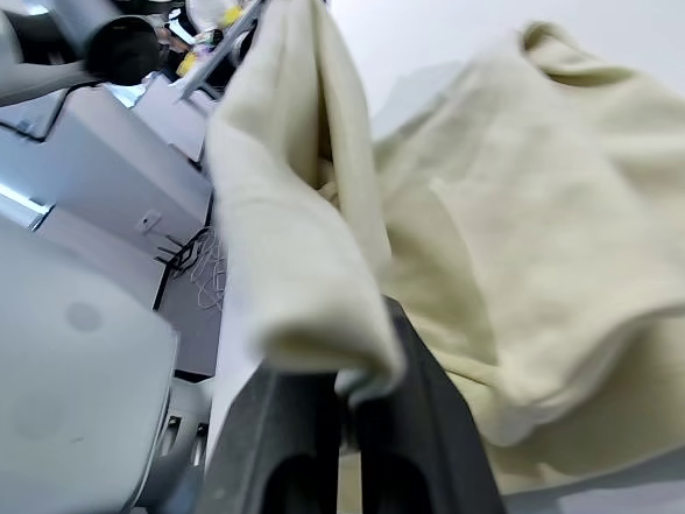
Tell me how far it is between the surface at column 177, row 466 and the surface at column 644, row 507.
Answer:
Taking depth into account, the surface at column 177, row 466 and the surface at column 644, row 507 are 25.4 cm apart.
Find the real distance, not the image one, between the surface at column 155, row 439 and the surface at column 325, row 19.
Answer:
The real-world distance between the surface at column 155, row 439 and the surface at column 325, row 19 is approximately 24.0 cm.
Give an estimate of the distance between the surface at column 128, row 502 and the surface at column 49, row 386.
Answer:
The 3D distance between the surface at column 128, row 502 and the surface at column 49, row 386 comes to 7.7 cm.
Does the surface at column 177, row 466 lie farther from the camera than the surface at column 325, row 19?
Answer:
Yes.
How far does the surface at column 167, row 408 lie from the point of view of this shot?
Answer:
The camera is separated from the surface at column 167, row 408 by 23.9 cm.
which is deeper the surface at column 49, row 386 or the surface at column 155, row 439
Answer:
Checking the surface at column 49, row 386 against the surface at column 155, row 439, the farther from the camera turns out to be the surface at column 155, row 439.
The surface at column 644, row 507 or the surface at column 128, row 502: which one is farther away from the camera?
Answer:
In terms of distance to the camera, between the surface at column 644, row 507 and the surface at column 128, row 502 the larger belongs to the surface at column 128, row 502.
